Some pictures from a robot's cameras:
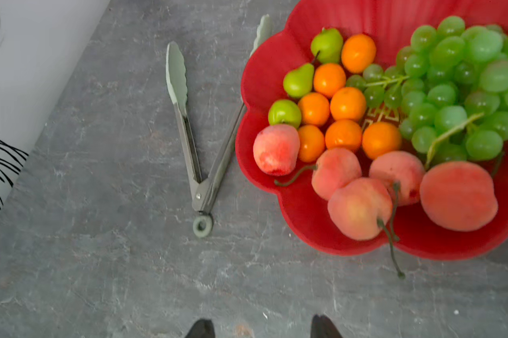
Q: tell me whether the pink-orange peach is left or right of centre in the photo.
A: right
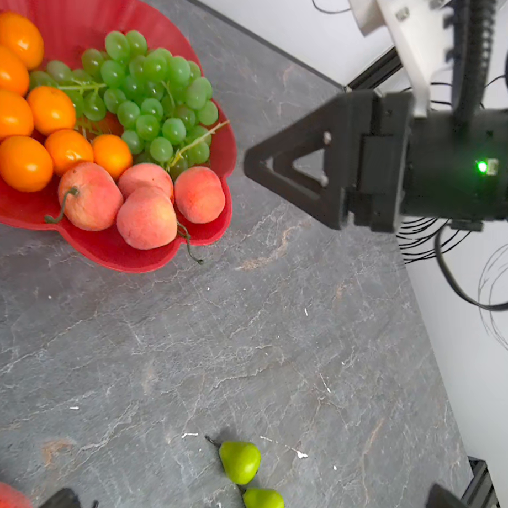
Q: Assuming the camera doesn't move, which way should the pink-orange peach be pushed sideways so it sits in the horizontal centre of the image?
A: right
